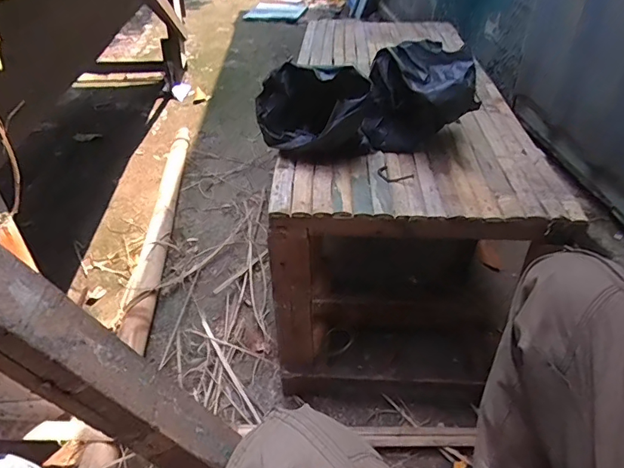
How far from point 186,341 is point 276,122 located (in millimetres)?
528

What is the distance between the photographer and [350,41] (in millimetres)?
1358

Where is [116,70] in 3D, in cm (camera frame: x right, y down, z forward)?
(-102.3, -85.6, 243.2)

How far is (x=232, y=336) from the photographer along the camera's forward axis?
3.339ft

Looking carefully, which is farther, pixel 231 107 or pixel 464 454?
pixel 231 107

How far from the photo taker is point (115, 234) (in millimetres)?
1327

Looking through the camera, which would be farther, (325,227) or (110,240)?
(110,240)

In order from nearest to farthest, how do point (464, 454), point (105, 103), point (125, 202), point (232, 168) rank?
point (464, 454) → point (125, 202) → point (232, 168) → point (105, 103)

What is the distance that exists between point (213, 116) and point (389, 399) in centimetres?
151.5

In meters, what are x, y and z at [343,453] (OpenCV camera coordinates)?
(0.026, 0.178, 0.377)

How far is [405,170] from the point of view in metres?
0.76

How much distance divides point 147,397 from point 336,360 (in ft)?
2.04

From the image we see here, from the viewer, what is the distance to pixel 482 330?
103.0cm

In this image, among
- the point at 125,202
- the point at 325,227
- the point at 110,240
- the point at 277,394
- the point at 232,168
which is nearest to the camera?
the point at 325,227

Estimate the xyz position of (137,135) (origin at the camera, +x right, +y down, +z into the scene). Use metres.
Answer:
(-0.698, -0.394, 1.852)

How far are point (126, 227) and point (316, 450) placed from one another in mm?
1140

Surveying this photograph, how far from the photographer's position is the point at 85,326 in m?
0.38

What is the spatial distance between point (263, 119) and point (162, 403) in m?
0.50

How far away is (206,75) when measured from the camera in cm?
236.5

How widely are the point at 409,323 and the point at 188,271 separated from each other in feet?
1.88

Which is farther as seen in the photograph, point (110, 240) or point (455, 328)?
point (110, 240)

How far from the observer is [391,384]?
911mm

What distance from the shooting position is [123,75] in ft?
7.73
